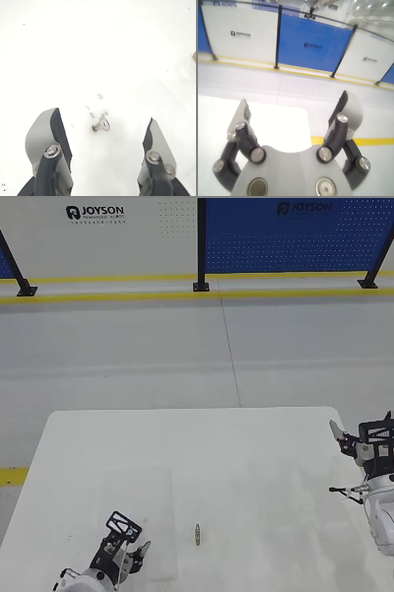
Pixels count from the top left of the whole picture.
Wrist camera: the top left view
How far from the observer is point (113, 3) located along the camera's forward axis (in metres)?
0.255

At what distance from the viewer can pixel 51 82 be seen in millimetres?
232

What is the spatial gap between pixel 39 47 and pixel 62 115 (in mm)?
133

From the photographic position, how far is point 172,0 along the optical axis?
23.1 cm

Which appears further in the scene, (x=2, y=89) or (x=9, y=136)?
(x=2, y=89)

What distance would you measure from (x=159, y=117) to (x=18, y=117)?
211mm

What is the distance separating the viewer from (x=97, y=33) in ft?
0.794

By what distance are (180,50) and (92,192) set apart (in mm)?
229

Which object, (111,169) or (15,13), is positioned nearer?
(111,169)

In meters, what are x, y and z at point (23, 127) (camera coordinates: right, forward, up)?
(-0.115, 0.218, -0.046)

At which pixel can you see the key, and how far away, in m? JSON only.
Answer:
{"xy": [101, 124], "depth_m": 0.188}

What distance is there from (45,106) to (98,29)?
0.148m

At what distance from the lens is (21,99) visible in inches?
9.27

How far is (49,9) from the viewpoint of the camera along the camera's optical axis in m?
0.285

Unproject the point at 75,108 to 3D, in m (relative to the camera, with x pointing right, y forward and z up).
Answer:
(-0.032, 0.207, -0.015)

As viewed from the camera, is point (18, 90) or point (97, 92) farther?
point (18, 90)

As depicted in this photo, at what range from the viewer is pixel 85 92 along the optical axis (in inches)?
8.33

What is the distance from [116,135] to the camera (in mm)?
180
